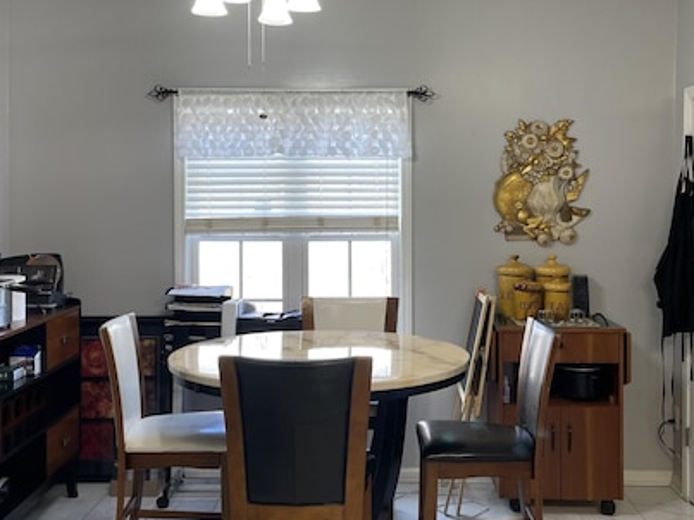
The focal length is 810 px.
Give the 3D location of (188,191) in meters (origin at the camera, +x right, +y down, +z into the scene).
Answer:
(-0.84, -0.36, 4.30)

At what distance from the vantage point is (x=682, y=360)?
4.07 metres

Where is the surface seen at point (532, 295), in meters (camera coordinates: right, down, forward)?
(0.93, 0.17, 4.02)

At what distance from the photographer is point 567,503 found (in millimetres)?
3971

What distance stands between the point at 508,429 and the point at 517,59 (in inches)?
79.9

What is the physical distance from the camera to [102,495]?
13.5ft

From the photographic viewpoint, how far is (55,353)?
12.6 ft

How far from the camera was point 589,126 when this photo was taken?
4.19m

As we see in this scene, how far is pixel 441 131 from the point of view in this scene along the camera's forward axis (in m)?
4.22

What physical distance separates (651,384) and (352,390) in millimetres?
2401

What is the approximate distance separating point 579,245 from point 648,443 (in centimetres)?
110

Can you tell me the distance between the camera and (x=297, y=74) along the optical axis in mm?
4218

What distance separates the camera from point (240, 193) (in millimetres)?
4297

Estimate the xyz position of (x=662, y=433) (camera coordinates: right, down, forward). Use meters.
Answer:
(1.65, 0.90, 4.24)

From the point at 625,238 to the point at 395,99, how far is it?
4.64 feet

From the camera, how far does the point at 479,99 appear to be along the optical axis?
4.20 m

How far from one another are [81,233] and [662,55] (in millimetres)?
3200

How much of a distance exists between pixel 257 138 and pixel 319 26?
68 centimetres
